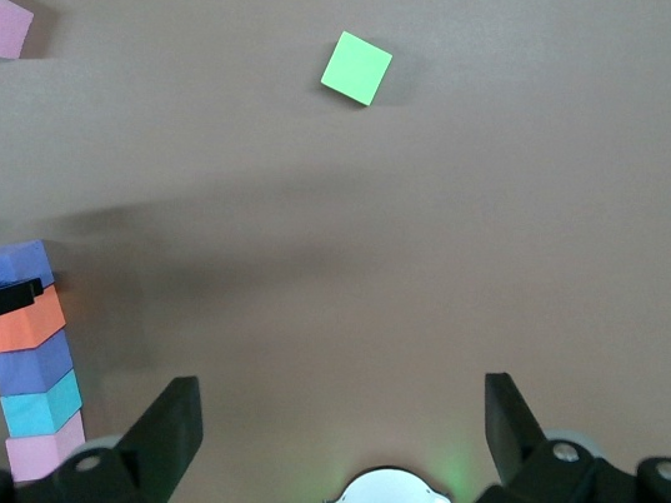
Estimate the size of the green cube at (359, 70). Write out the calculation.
Actual span ≈ 5.9 cm
Edges: (331, 56), (380, 80)
Apparent span = √((380 − 331)² + (80 − 56)²) = 55 px
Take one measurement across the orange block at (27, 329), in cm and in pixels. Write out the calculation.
Actual span ≈ 5.2 cm
Edges: (17, 310), (36, 346)
Apparent span = √((36 − 17)² + (346 − 310)²) = 41 px
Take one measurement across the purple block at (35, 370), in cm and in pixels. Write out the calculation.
Actual span ≈ 5.8 cm
Edges: (27, 349), (43, 392)
Apparent span = √((43 − 27)² + (392 − 349)²) = 46 px
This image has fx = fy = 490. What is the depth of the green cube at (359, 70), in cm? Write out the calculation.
Depth = focal length × actual span ÷ apparent span = 490 × 5.9 ÷ 55 = 52.6 cm
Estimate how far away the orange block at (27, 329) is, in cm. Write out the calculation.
Depth = focal length × actual span ÷ apparent span = 490 × 5.2 ÷ 41 = 62.1 cm
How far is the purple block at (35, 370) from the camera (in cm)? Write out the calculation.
Depth = focal length × actual span ÷ apparent span = 490 × 5.8 ÷ 46 = 61.8 cm
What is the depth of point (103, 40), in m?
0.581
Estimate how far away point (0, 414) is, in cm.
68.1
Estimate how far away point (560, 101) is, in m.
0.600
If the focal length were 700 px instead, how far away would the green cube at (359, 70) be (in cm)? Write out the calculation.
Depth = focal length × actual span ÷ apparent span = 700 × 5.9 ÷ 55 = 75.1 cm
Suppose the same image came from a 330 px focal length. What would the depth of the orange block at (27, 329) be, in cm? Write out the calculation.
Depth = focal length × actual span ÷ apparent span = 330 × 5.2 ÷ 41 = 41.9 cm
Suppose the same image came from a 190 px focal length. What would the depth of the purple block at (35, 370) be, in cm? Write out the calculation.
Depth = focal length × actual span ÷ apparent span = 190 × 5.8 ÷ 46 = 24.0 cm
